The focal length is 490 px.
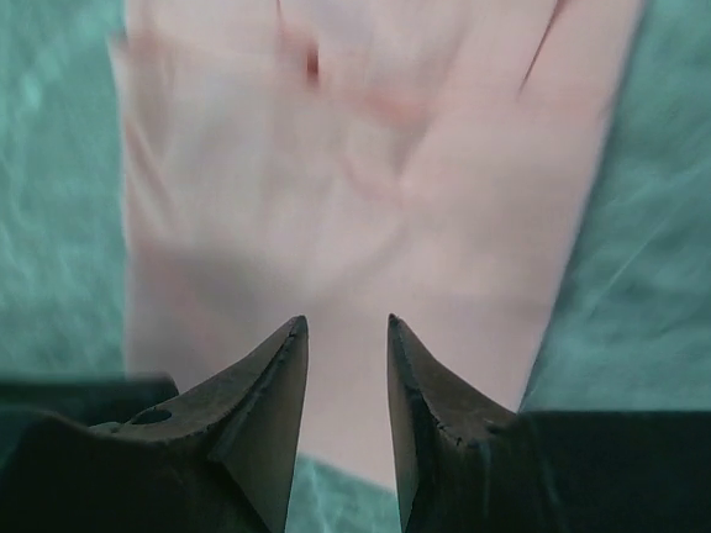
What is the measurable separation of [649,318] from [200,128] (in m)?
0.233

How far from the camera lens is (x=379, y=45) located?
0.214 m

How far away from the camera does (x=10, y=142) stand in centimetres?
31.2

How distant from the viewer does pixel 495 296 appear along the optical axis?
0.726 feet

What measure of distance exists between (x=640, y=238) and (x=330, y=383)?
0.166 meters

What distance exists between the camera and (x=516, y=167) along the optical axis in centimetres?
20.5

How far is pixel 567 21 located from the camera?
18.5cm

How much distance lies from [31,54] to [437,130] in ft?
0.816

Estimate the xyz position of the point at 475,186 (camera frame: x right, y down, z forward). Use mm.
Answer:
(53, -35, 213)

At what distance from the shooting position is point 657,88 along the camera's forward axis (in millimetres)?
180

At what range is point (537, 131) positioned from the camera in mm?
199

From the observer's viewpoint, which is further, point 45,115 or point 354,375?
point 45,115

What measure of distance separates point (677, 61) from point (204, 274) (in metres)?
0.244

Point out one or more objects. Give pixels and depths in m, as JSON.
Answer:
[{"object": "cloth", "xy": [365, 186], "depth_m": 0.232}]

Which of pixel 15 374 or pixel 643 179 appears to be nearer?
pixel 643 179

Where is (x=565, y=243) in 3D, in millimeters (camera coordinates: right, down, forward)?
(90, -10, 205)

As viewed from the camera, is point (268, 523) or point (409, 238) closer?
point (268, 523)

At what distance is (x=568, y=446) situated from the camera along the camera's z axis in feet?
0.104
